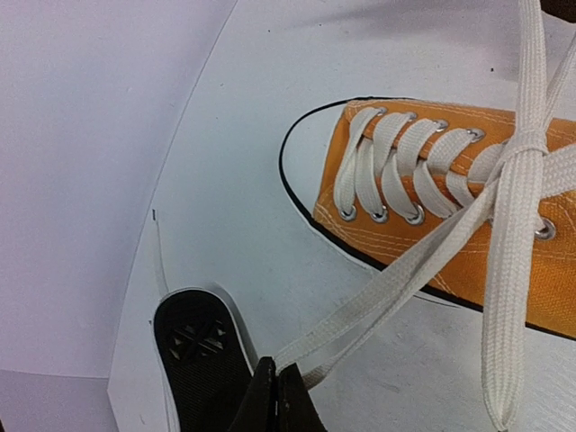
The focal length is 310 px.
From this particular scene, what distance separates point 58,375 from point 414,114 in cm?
77.3

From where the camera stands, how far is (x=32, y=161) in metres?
0.360

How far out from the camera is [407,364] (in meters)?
0.133

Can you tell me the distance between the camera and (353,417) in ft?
0.476

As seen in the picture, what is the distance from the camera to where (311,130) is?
157 mm

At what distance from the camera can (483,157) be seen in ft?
0.244

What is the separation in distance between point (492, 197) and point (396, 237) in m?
0.054

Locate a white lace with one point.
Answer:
(387,287)

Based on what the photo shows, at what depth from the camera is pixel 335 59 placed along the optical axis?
0.219m

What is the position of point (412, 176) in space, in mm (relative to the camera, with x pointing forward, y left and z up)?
(103, -47, 12)

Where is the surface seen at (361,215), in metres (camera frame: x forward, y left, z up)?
(0.131, -0.035, -0.002)

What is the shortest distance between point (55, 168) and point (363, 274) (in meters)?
0.467

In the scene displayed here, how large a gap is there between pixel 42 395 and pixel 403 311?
2.351 feet

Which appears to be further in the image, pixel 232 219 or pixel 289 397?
pixel 232 219

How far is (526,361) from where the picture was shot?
0.297 ft

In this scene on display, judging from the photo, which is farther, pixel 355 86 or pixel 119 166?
pixel 119 166

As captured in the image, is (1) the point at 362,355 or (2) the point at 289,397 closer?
(2) the point at 289,397

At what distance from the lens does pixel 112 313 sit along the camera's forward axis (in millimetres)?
531
